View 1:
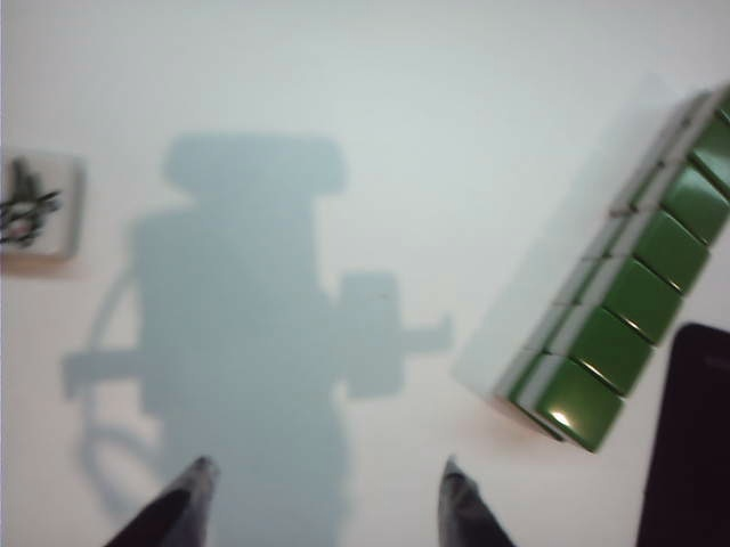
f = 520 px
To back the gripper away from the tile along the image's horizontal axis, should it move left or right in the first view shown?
Left

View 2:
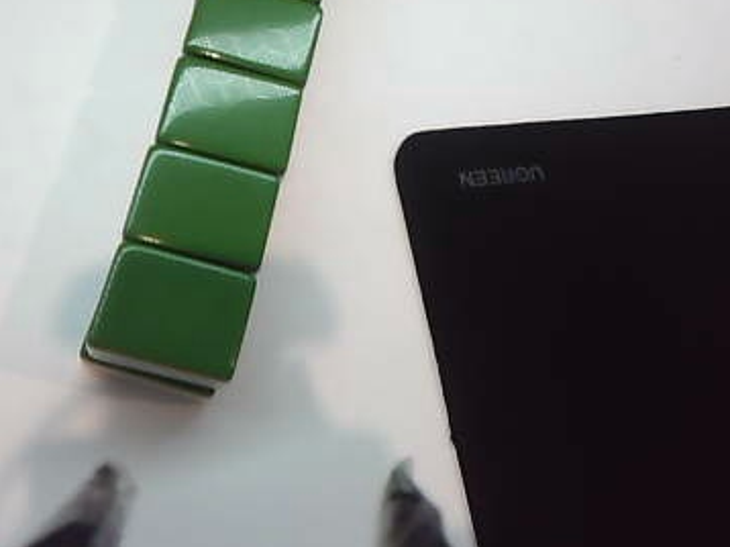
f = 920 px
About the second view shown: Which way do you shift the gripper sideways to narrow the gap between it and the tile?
Left

